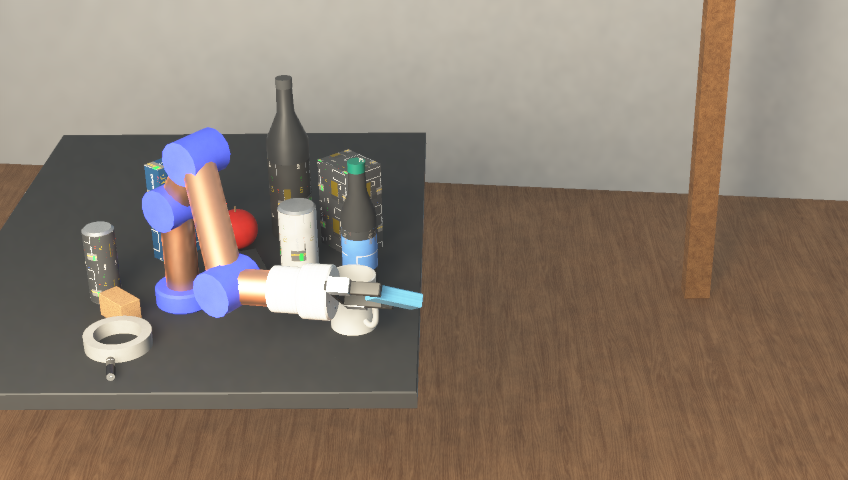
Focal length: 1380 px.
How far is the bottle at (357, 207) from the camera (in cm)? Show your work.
Physical size: about 18.2 cm
Opposite edges: (355, 158), (360, 264)
Size in pixels = sqrt((360 - 355)^2 + (264 - 158)^2) = 106 px
Depth = focal length * physical size / size in pixels = 1380 * 18.2 / 106 = 236.9 cm
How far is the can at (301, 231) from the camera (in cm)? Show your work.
Physical size: about 6.4 cm
Opposite edges: (279, 233), (316, 231)
Size in pixels = sqrt((316 - 279)^2 + (233 - 231)^2) = 37 px
Depth = focal length * physical size / size in pixels = 1380 * 6.4 / 37 = 238.7 cm
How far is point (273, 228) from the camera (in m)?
2.533
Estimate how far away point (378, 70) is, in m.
4.582
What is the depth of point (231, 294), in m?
2.041
